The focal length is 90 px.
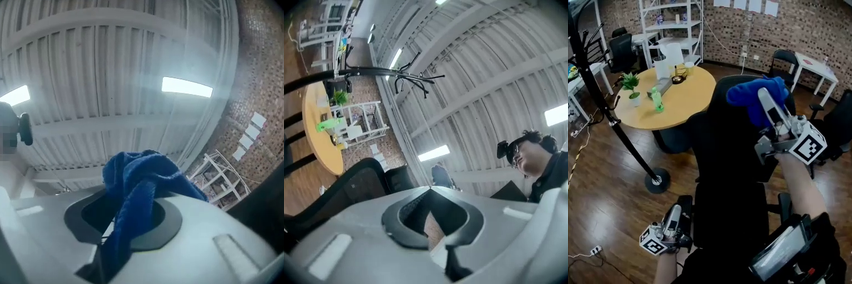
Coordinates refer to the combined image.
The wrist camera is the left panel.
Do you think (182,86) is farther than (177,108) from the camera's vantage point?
No

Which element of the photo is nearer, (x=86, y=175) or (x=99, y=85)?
(x=99, y=85)

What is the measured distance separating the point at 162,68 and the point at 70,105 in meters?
1.75

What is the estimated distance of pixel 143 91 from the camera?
1522 millimetres

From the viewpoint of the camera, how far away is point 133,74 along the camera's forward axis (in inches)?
49.54

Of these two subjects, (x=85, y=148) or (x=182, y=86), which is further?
(x=85, y=148)

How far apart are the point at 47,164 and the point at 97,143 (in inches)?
71.02

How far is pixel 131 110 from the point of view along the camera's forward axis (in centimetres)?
168.5

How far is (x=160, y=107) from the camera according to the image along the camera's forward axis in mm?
1869

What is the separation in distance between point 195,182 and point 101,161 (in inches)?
107.98

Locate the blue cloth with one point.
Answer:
[135,180]

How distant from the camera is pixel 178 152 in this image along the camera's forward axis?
130.24 inches

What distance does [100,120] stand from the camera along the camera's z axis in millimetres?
1456

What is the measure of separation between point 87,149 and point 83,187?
7.503ft

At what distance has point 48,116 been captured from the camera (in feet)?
3.49

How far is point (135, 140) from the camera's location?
7.351 feet

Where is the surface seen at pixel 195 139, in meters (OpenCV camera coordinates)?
(1.547, -0.063, 2.453)

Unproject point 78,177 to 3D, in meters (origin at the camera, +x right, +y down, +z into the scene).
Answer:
(-1.793, 1.040, 2.031)
